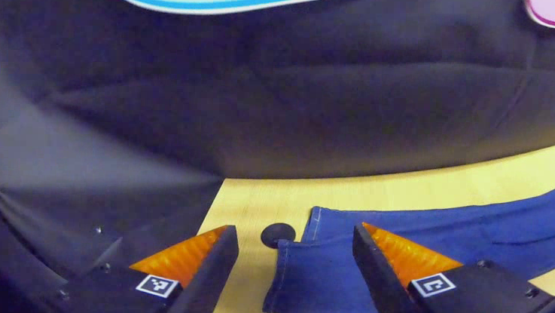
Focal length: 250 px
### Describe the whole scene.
A piece of dark blue fabric with stitched edges lies on a light wooden surface, next to a round black spot. Dark cloth hangs behind and to the left, with parts of a light blue and a pink shape showing at the top. Two gripper fingers with orange parts come in from the bottom.

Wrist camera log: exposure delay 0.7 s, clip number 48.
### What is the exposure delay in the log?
0.7 s

### What distance is there between the spot @ (298, 282) and the light wooden table @ (267, 199)?
0.180 meters

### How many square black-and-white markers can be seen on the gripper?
There are two square black-and-white markers on the gripper.

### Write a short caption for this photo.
A gripper with orange fingers reaches toward dark blue fabric on a light wooden table.

### Next: the light wooden table @ (267, 199) or the spot @ (298, 282), which is closer to the camera?
the spot @ (298, 282)

